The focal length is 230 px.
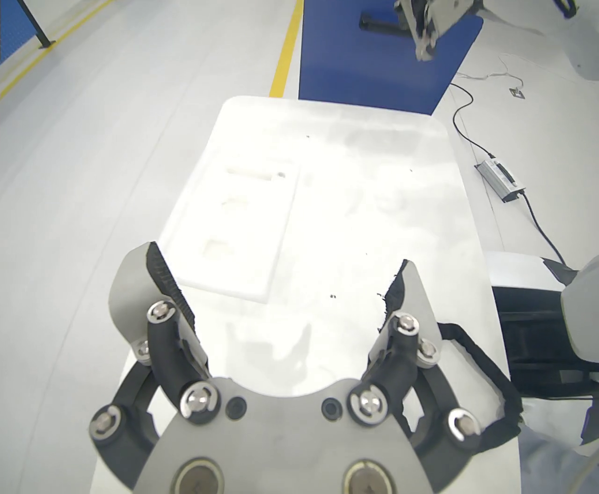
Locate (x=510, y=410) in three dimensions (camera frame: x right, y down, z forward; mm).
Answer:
(326, 232, 292)

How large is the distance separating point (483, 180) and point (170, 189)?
6.010 feet

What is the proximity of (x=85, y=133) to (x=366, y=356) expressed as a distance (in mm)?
2024

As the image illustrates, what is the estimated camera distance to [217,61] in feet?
5.736

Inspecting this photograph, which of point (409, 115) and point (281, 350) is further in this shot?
point (409, 115)

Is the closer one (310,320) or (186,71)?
(310,320)

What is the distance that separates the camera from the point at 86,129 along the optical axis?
4.607ft

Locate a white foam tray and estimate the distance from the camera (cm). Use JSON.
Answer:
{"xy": [234, 262], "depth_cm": 35.7}

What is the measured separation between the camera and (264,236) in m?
0.380

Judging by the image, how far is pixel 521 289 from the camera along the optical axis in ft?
2.124

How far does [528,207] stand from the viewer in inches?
48.53

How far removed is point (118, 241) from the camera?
3.508 ft

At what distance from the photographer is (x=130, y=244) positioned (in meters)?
1.064

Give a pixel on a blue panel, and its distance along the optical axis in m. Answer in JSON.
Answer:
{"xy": [375, 61], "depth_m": 0.547}

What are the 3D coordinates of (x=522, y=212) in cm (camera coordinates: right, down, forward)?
(137.4, -22.4, 121.5)

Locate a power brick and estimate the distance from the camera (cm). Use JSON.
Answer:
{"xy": [500, 179], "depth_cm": 121.6}

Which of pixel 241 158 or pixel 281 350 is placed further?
pixel 241 158

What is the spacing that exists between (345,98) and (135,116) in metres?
1.521

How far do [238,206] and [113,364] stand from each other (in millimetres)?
914

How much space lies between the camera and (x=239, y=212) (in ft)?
1.328
